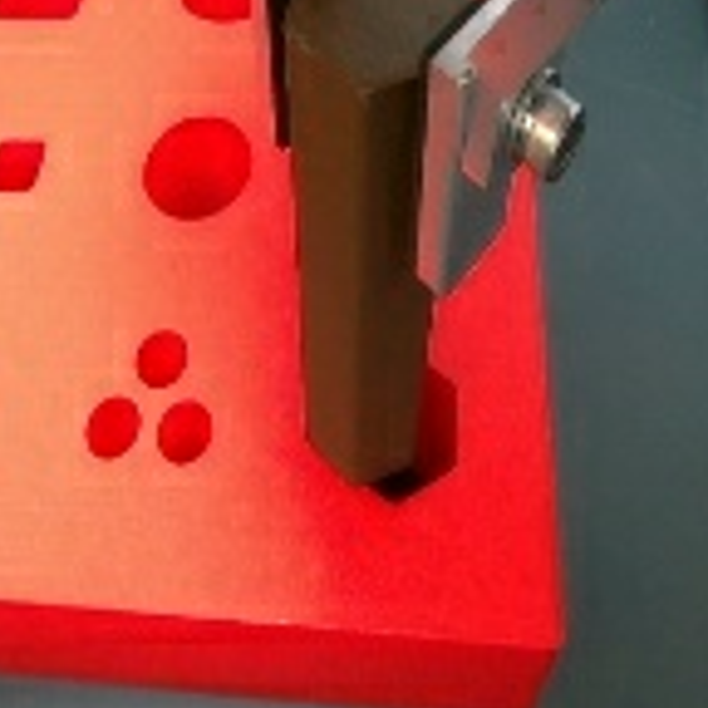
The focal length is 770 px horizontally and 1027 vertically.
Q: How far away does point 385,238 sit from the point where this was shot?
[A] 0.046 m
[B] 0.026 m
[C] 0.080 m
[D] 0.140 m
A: D
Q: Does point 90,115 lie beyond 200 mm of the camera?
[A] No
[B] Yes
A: B
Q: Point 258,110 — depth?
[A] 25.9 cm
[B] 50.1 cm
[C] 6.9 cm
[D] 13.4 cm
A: A
